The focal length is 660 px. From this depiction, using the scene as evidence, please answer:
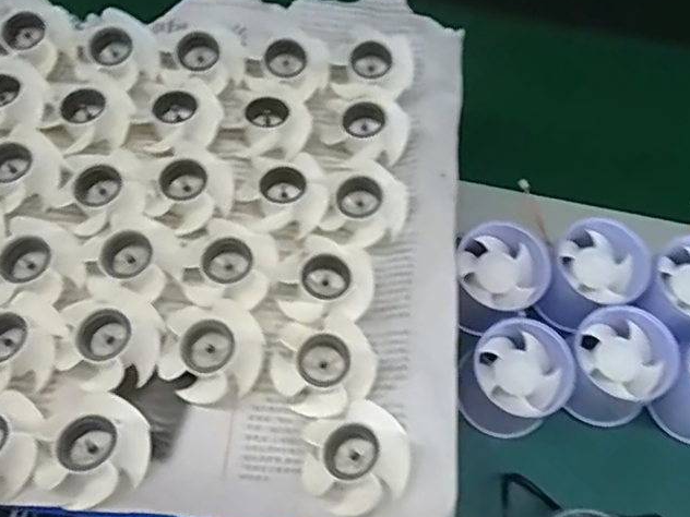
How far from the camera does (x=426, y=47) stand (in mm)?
361

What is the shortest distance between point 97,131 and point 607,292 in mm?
284

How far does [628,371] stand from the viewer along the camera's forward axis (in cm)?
34.0

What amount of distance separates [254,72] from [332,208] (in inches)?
3.98

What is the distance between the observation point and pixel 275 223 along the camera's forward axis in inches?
12.27

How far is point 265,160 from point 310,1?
0.339 ft

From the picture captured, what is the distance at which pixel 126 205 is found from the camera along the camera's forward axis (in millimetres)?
311

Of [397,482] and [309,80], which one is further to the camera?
[309,80]

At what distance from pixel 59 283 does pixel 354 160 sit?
15.0cm

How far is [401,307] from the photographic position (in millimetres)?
301

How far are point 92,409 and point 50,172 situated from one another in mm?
122

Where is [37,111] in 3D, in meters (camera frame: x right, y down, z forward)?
(-0.154, -0.074, 0.337)

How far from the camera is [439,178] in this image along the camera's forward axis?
0.32 m

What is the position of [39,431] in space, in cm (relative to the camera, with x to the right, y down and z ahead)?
(-12.3, 7.0, 26.7)

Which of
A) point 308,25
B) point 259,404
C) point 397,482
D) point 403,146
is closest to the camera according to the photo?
point 397,482

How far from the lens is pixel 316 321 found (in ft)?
0.94

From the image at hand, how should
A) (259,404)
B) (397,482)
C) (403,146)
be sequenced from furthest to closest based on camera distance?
(403,146) → (259,404) → (397,482)

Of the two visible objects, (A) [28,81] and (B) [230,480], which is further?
(A) [28,81]

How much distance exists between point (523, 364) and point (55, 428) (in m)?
0.23

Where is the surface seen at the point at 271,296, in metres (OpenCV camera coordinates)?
(-0.034, 0.018, 0.305)

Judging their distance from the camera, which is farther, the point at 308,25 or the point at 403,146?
the point at 308,25

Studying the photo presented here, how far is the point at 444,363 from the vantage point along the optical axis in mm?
280

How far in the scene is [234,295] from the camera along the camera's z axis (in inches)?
11.57
